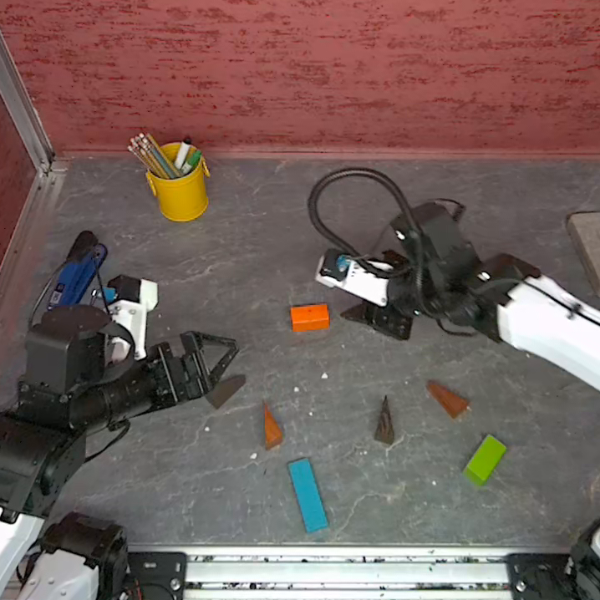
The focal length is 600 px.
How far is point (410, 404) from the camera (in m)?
0.910
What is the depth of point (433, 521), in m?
0.811
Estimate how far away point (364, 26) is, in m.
1.022
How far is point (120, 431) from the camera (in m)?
0.612
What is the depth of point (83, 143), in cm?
125.4
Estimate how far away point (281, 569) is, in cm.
77.6
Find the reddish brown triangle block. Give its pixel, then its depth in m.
(454, 405), 0.892 m
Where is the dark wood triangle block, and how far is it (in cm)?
(385, 433), 85.6 cm
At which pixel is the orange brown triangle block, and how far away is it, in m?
(273, 434), 0.854 m
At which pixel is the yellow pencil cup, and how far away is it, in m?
(183, 197), 1.094 m
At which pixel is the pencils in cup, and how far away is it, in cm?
(142, 145), 100.4 cm
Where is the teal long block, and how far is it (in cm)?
(311, 507), 80.9 cm
